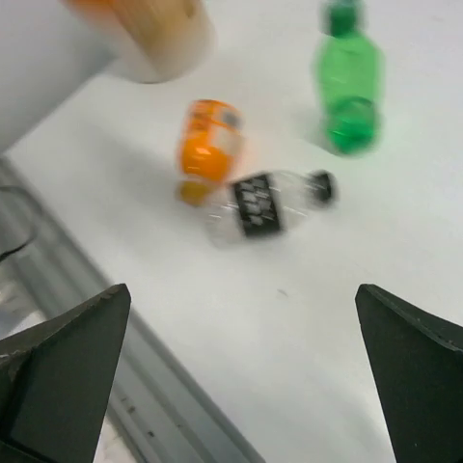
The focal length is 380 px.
Query: Would the green bottle seen at (x=348, y=65) have to move rightward in the picture to reach its centre?
Result: no
Query: If a cloth is pulled across the picture starting from the left edge, which gets covered first: the orange bottle seen at (x=210, y=147) or the green bottle seen at (x=348, y=65)?
Result: the orange bottle
Query: Looking from the bottom of the picture upward, is the green bottle seen at (x=348, y=65) seen later than the orange bottle seen at (x=210, y=147)?
Result: yes
